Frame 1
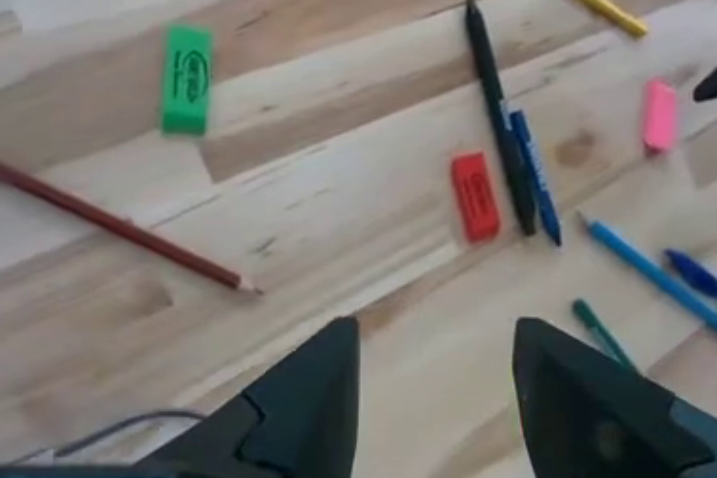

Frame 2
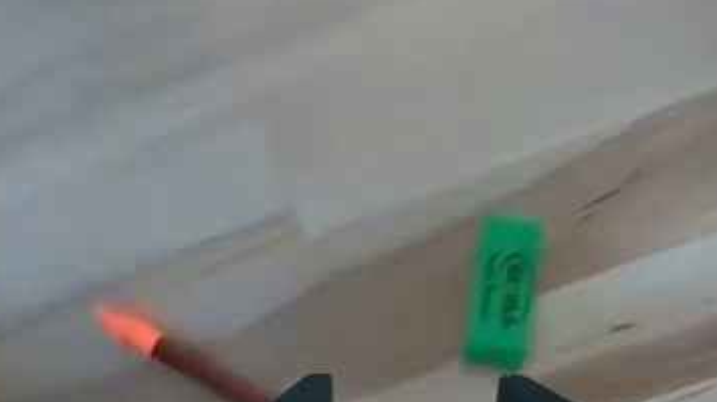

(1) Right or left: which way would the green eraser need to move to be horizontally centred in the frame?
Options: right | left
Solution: left
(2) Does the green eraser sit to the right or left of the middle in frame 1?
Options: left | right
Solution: left
